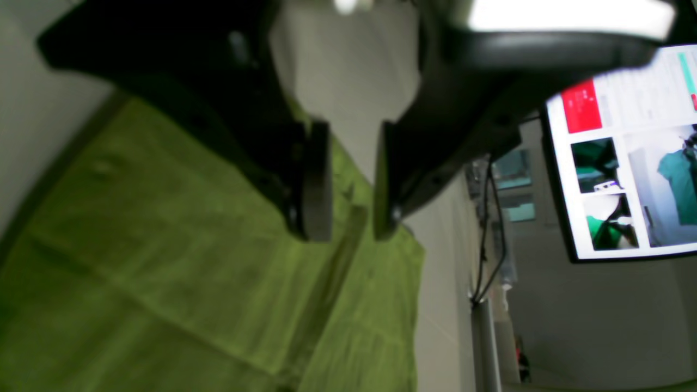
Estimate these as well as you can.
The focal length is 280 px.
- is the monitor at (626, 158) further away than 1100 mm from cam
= No
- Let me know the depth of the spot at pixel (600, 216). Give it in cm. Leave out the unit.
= 55.8
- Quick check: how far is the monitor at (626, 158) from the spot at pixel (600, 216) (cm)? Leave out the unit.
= 11.8
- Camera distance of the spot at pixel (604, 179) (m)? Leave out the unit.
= 0.558
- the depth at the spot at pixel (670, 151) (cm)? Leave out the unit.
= 51.8
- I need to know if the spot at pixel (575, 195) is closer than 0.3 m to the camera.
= No
